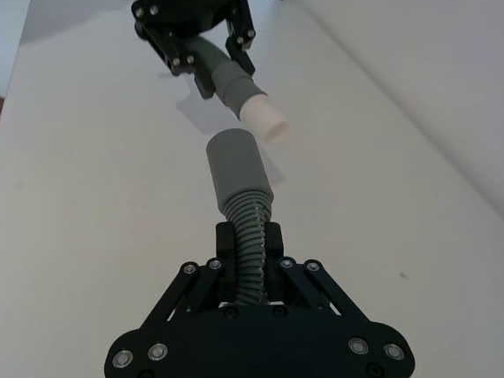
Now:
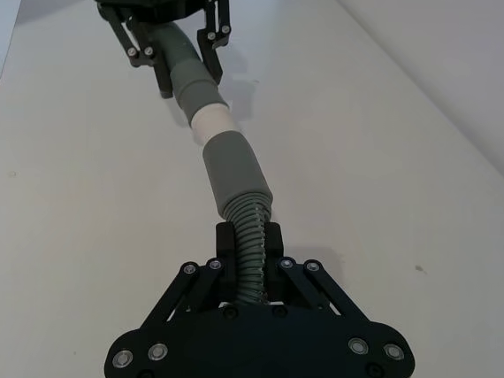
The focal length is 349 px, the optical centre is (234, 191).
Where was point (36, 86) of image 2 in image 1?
[43, 101]
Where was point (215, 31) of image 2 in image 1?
moved
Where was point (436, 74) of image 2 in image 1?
[418, 100]
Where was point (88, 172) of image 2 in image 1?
[95, 183]
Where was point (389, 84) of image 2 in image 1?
[376, 108]
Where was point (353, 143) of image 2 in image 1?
[345, 161]
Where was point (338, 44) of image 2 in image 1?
[328, 70]
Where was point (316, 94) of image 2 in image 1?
[310, 115]
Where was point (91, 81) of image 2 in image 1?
[96, 98]
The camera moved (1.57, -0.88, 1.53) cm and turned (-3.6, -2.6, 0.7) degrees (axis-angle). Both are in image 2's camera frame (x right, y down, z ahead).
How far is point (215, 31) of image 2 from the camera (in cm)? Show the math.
Same point in image 1: it moved, so can't triangulate
Estimated depth ~ 22.4 cm
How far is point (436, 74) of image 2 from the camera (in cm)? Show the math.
Same point in image 1: (418, 100)
Lens distortion: small
Without the rotation = (418, 100) rotated by (3.6, 2.6, -0.7) degrees = (441, 71)
Parallax in x = 441 - 436 = 5 px, too small to triangulate
Estimated depth ~ 43.4 cm
